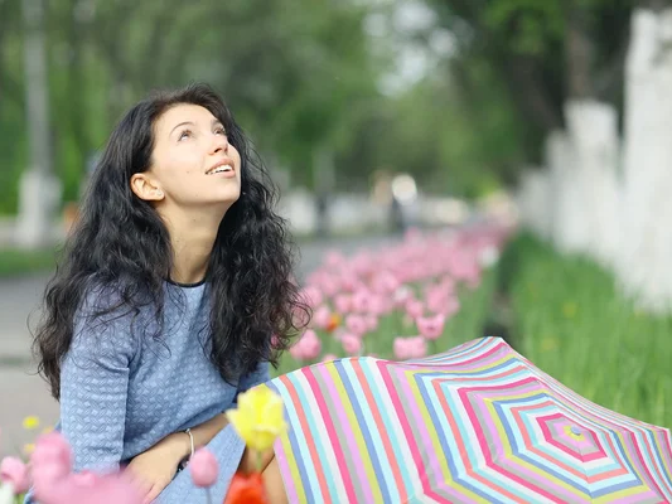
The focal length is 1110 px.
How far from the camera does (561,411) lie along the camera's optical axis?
2094mm

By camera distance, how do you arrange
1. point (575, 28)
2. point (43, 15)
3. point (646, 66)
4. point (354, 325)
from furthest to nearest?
point (43, 15) → point (575, 28) → point (646, 66) → point (354, 325)

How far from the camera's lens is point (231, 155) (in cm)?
261

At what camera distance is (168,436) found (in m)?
2.55

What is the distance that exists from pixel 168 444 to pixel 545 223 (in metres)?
22.8

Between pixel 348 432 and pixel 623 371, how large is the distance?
9.43 feet

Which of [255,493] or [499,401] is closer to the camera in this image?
[255,493]

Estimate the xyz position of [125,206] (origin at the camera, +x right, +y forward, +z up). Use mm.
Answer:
(-496, 2614, 108)

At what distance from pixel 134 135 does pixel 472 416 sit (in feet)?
3.55

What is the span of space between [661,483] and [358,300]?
7.95 feet

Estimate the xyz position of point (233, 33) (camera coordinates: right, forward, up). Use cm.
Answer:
(-242, 2624, 518)

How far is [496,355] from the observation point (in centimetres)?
238

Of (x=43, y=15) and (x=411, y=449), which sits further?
(x=43, y=15)

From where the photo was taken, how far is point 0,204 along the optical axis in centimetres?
4232

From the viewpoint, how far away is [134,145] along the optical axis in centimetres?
262

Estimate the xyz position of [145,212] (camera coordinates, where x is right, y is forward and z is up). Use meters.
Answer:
(-0.45, 2.63, 0.09)

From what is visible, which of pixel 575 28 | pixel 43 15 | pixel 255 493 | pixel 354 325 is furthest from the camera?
pixel 43 15

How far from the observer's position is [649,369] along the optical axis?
16.8 feet

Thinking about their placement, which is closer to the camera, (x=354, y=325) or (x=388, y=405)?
(x=388, y=405)

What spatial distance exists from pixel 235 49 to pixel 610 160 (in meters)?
14.8

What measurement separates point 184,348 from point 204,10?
22898mm

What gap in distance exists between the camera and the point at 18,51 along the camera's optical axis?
3190 cm

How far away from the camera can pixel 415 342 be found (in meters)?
3.58
